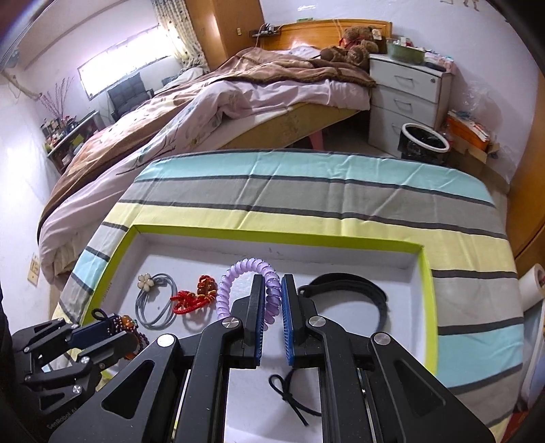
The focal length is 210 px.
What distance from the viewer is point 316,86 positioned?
0.744 m

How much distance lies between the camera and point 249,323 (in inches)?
3.14

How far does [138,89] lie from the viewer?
5.482ft

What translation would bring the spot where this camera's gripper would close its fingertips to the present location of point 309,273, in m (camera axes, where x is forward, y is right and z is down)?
(0.033, 0.029, -0.001)

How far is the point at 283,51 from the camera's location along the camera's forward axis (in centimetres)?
133.6

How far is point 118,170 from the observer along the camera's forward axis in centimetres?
48.8

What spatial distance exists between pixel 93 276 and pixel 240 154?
27.2 cm

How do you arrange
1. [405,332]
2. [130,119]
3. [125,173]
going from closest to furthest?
1. [405,332]
2. [125,173]
3. [130,119]

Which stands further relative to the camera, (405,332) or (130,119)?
(130,119)

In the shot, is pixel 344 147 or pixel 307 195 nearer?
pixel 307 195

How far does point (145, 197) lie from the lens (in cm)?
28.5

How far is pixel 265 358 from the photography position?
0.416 feet

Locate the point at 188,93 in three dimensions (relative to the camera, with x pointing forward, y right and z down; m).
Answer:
(1.069, -0.527, -0.868)

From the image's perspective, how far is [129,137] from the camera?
61.7 centimetres

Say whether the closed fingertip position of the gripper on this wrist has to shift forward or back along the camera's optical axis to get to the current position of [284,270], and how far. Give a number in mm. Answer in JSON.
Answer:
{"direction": "forward", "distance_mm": 38}

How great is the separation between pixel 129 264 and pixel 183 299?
100 mm

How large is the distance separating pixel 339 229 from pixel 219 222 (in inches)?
4.83

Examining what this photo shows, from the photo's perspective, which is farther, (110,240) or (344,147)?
(344,147)

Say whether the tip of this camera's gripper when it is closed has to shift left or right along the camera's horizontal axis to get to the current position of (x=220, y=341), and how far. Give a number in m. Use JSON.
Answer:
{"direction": "left", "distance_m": 0.019}

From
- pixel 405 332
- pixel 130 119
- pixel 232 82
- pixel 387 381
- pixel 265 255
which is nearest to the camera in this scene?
pixel 387 381

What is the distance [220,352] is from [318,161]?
0.784 feet

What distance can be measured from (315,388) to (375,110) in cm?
125.4

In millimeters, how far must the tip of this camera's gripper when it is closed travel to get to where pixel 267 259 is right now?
48

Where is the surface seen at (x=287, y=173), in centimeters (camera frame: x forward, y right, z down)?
(24.7, 2.0, -6.6)

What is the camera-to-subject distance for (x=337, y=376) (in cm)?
5.1

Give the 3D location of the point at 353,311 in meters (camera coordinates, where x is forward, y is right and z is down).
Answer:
(0.137, 0.060, 0.060)

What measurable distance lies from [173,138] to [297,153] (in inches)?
17.73
